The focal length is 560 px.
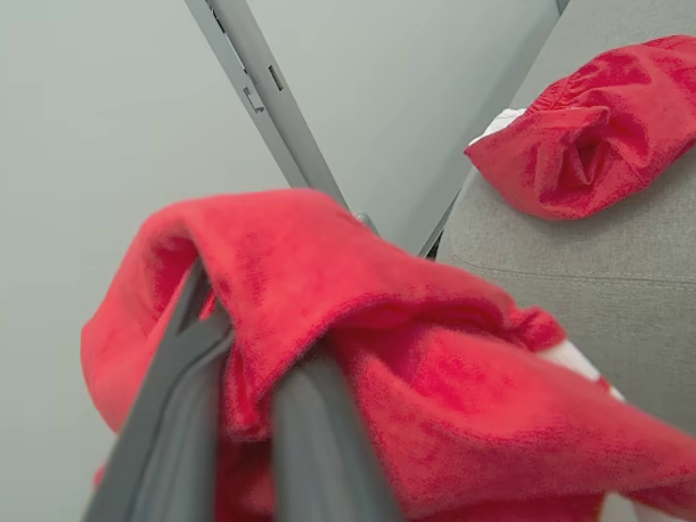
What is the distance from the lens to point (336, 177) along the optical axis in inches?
34.32

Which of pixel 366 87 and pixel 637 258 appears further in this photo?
pixel 366 87

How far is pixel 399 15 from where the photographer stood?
0.945 metres

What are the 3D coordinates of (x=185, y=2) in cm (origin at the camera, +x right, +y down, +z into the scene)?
(-18.7, -30.4, 63.6)

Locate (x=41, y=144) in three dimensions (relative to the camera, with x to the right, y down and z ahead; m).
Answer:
(-0.298, -0.116, 0.509)

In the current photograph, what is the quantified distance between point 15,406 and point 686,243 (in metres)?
0.588

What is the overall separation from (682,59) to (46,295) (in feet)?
1.978

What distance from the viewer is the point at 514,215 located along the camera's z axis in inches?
21.37

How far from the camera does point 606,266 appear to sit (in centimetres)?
47.1

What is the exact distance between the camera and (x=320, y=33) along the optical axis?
0.818 meters

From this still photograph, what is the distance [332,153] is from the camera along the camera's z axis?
33.89 inches

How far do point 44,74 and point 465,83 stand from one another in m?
0.805

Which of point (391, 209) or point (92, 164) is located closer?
point (92, 164)

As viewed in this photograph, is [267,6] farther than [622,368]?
Yes

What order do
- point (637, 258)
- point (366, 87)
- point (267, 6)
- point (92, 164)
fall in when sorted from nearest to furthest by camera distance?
point (637, 258), point (92, 164), point (267, 6), point (366, 87)

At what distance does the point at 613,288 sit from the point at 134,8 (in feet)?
1.750

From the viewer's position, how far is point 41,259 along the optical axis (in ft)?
1.704

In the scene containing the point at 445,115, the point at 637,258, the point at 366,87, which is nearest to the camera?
the point at 637,258

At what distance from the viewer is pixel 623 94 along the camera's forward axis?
49.3cm

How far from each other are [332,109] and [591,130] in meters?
0.446

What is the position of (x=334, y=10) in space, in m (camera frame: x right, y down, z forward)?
(-0.019, -0.364, 0.833)

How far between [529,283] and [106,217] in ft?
1.365

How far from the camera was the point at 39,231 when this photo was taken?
1.691 feet
